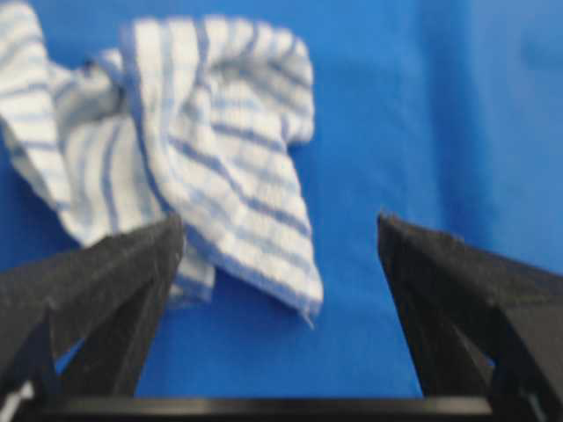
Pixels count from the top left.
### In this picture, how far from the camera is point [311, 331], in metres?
approx. 0.25 metres

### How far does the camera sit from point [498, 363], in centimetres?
approx. 9 centimetres

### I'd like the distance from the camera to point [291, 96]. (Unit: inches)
approx. 11 inches

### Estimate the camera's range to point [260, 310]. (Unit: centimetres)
approx. 25 centimetres

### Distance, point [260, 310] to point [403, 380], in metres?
approx. 0.07 metres

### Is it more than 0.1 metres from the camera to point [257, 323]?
yes

